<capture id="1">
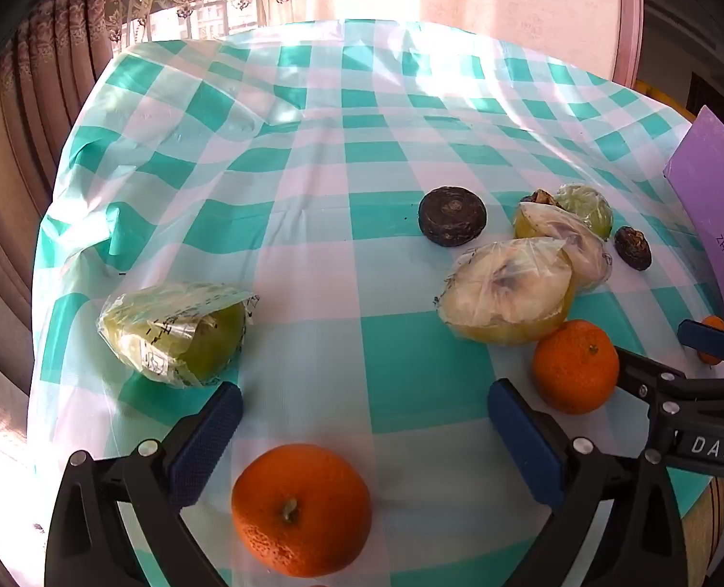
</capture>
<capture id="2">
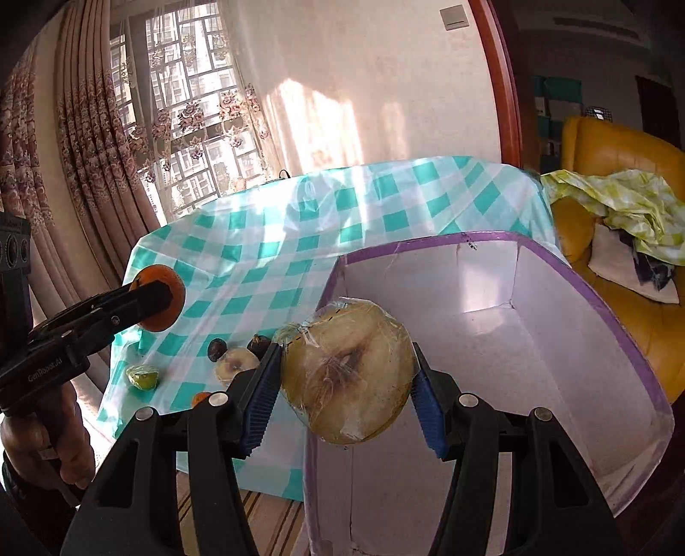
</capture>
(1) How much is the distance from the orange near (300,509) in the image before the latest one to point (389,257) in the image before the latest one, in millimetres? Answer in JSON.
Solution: {"answer_mm": 133}
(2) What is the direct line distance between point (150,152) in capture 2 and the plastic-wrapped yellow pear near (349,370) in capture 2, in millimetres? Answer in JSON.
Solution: {"answer_mm": 1435}
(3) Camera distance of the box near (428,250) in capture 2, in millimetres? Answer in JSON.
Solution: {"answer_mm": 327}
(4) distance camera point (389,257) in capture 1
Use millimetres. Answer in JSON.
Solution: {"answer_mm": 165}
